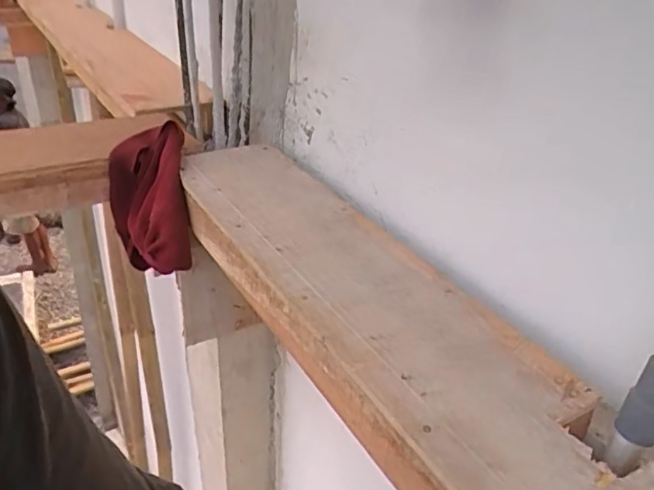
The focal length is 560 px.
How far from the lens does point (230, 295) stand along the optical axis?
104.5cm

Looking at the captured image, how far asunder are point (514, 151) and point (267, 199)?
1.147 ft

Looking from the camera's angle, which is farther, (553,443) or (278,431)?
(278,431)

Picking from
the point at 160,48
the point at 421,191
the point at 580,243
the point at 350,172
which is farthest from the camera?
the point at 160,48

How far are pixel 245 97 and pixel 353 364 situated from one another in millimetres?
551

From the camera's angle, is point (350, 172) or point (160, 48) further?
point (160, 48)

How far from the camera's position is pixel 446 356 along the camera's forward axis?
1.721 feet

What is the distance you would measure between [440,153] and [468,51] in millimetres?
270

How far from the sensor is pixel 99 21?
1.593 meters

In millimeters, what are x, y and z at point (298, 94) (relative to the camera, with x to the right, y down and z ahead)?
(-47, -244, 903)

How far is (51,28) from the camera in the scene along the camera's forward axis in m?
1.561

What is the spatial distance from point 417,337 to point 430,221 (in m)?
0.296

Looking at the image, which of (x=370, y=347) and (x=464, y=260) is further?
(x=464, y=260)

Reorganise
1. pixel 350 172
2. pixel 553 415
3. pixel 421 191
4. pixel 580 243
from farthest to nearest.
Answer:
pixel 350 172 → pixel 421 191 → pixel 580 243 → pixel 553 415

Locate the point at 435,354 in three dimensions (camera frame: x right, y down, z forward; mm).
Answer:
(103, 103, 526)

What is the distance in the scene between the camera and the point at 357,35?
644 millimetres

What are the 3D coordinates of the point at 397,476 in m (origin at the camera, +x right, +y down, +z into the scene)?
(0.060, 0.197, 0.475)

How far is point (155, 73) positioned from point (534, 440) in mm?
1195

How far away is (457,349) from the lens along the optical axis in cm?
53.2

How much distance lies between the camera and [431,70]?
0.504 m

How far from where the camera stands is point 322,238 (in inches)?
27.53

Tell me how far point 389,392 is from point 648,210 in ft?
1.202

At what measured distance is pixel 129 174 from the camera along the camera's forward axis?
833 mm
